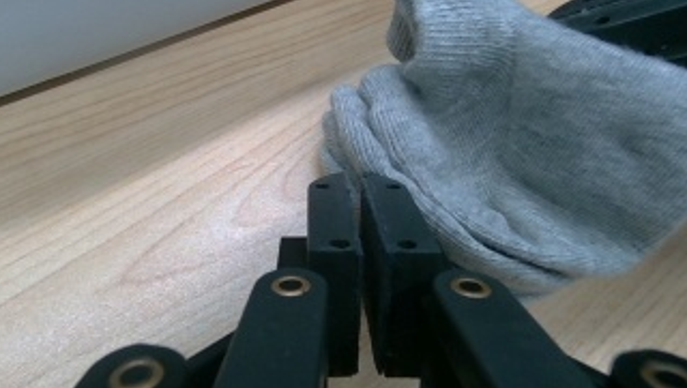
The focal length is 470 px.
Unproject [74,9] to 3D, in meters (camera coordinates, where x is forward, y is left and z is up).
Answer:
(0.123, 0.075, 0.051)

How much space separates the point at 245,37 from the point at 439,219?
107 millimetres

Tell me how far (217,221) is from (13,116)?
0.235 feet

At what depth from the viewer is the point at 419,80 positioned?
10.0 cm

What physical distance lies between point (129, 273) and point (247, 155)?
4.6 centimetres

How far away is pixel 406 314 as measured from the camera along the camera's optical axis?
6.6cm

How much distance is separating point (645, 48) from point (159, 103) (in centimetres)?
12.6

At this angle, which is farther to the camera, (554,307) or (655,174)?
(554,307)

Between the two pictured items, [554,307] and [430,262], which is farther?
[554,307]

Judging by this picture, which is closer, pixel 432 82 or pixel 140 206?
pixel 432 82

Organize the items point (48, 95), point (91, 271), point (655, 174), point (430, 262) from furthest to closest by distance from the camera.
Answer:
point (48, 95), point (91, 271), point (655, 174), point (430, 262)

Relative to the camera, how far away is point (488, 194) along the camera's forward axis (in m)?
0.10

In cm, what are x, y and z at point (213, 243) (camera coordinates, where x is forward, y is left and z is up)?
(11.8, 3.4, -1.3)

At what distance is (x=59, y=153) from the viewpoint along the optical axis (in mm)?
126

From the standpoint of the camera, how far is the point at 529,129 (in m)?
0.10

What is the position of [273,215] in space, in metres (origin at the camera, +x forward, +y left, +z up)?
(0.125, 0.019, -0.006)

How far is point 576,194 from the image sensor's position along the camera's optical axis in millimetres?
92

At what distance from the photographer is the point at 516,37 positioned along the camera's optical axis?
93mm

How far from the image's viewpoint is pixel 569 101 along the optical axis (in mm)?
89

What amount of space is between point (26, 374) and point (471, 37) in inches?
4.60

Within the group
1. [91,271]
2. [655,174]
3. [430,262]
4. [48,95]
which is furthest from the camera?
[48,95]

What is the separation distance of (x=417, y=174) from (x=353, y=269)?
3.7 cm

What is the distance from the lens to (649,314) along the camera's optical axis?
125 mm
